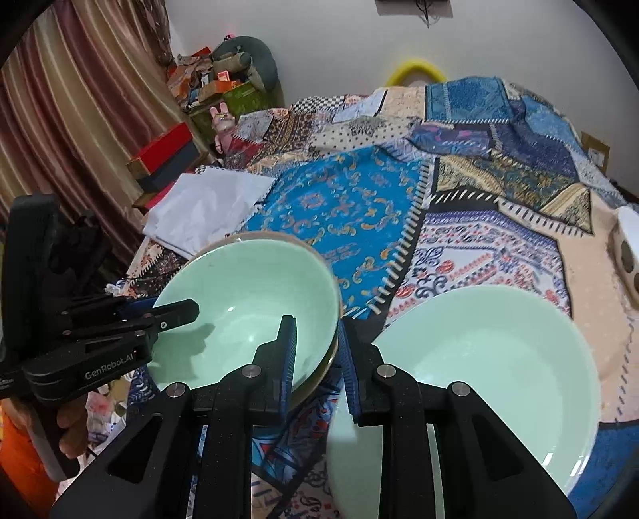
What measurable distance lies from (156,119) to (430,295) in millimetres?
1780

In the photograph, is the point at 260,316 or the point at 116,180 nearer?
the point at 260,316

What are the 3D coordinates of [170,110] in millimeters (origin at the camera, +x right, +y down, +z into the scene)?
(-932, -1020, 1188)

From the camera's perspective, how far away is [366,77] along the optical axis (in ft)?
3.759

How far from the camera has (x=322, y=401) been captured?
16.1 centimetres

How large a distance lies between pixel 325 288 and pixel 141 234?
1.628 metres

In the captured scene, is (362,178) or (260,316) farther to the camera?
(362,178)

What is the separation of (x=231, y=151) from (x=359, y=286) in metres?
0.855

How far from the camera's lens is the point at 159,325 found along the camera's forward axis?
14.0 cm

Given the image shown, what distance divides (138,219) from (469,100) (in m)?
1.736

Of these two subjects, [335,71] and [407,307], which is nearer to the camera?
[407,307]

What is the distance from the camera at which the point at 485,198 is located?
0.213m

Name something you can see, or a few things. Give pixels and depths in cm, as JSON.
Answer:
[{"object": "crumpled white cloth", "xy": [208, 208], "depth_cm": 63.0}]

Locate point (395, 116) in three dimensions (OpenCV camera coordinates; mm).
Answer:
(221, -398, 549)

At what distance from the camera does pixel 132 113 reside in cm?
103.1

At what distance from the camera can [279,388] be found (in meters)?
0.072

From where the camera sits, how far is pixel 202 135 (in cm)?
138.3

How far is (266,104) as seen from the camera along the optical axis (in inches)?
54.52
